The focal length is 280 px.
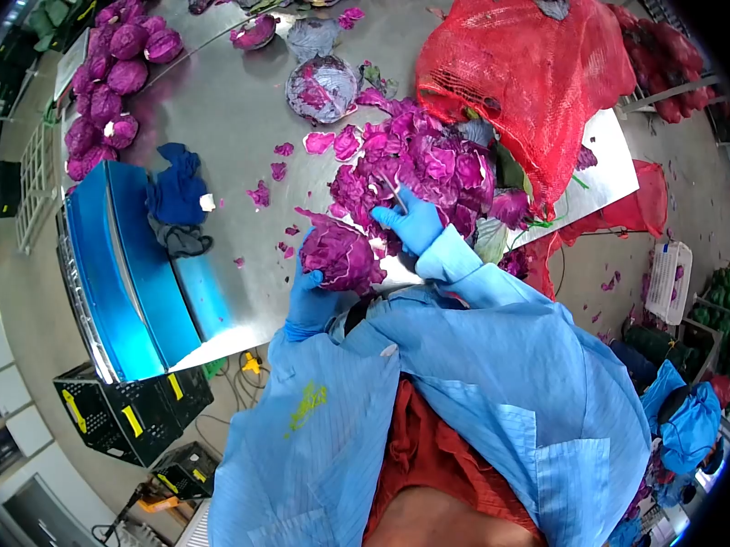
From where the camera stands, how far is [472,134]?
1.580 feet

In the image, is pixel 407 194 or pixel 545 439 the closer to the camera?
pixel 545 439

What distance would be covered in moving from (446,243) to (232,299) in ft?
1.499

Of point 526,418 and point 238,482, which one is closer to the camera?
point 526,418

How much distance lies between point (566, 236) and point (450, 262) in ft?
3.760

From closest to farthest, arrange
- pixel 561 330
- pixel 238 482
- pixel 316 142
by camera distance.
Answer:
pixel 238 482 → pixel 561 330 → pixel 316 142

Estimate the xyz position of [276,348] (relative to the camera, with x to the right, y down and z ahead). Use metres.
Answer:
(-0.137, 0.117, 0.411)

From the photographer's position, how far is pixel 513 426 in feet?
0.463

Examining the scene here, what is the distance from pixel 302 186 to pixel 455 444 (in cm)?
51.2

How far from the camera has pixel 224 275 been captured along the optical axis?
21.93 inches

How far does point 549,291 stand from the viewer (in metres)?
0.666

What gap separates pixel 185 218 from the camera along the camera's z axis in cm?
52.1

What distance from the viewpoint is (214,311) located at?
570 mm

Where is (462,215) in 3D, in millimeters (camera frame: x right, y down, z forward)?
(184, -108, 500)

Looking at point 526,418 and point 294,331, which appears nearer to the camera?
point 526,418

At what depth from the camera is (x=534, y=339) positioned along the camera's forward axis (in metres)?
0.222

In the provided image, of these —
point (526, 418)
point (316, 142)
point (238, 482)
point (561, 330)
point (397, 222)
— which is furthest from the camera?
point (316, 142)

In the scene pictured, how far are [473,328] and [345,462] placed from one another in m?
0.187

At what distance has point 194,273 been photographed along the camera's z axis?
55.4cm

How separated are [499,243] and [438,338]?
1.170ft

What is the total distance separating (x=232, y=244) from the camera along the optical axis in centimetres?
54.9

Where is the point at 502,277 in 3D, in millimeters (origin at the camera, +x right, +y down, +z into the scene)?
(206, 5, 385)

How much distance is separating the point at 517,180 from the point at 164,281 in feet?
2.495
